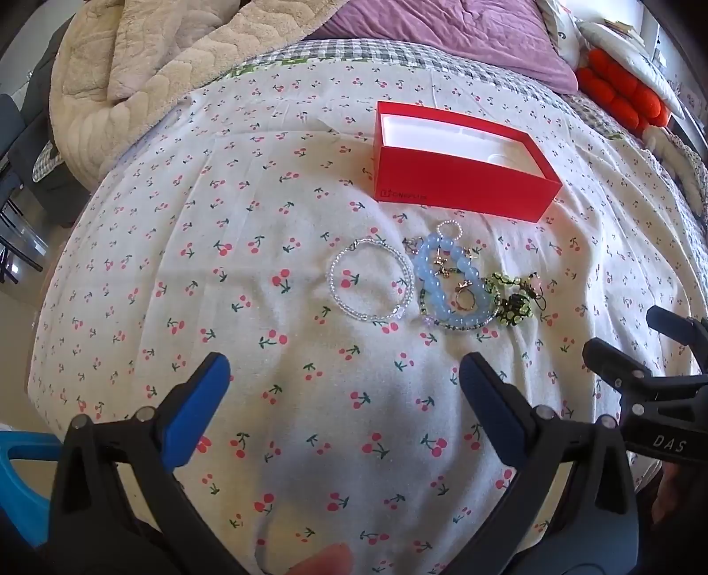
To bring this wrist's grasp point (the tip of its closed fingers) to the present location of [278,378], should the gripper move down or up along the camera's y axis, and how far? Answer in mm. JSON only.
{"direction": "down", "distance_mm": 27}

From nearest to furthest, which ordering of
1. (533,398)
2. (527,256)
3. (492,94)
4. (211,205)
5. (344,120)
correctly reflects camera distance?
(533,398)
(527,256)
(211,205)
(344,120)
(492,94)

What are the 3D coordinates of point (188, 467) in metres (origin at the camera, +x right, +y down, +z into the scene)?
(-0.100, 0.123, 0.125)

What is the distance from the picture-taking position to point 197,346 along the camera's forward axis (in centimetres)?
16.8

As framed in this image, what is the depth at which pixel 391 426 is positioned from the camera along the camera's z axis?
0.462ft

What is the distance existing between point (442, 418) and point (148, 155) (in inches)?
18.89

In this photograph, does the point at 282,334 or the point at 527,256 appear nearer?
the point at 282,334

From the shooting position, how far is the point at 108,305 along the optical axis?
19.5 cm

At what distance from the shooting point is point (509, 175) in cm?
18.7

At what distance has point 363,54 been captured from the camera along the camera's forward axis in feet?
1.15

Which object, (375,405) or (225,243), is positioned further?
(225,243)

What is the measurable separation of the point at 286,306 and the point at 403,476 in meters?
0.13

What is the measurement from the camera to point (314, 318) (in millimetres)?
177

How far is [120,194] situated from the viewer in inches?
10.55

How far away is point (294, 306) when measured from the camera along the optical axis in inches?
7.14

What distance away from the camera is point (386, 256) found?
201 mm

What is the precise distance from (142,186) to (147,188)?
0.61 inches

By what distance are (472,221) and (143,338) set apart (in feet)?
0.98

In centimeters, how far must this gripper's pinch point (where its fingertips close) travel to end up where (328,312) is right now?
5.1

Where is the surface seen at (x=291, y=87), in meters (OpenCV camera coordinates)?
(-0.077, -0.291, 0.336)

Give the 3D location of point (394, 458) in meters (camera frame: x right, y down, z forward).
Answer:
(0.031, 0.105, 0.132)

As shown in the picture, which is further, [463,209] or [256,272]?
[463,209]

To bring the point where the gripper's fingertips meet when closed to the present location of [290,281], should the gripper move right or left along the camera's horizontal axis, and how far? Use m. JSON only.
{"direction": "left", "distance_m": 0.036}

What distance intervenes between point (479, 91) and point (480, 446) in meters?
0.48

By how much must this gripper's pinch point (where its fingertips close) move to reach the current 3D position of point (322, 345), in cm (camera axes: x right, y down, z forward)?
(-1.2, 0.7, 3.7)

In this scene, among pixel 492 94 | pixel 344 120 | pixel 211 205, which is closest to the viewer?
pixel 211 205

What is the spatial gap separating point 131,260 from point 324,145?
0.772ft
